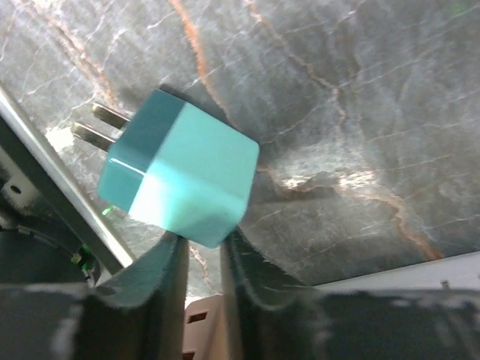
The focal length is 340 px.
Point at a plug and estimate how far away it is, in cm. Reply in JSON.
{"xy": [178, 173], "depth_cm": 10.3}
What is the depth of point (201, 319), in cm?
15.0
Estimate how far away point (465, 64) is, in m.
0.094
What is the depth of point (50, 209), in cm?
18.2
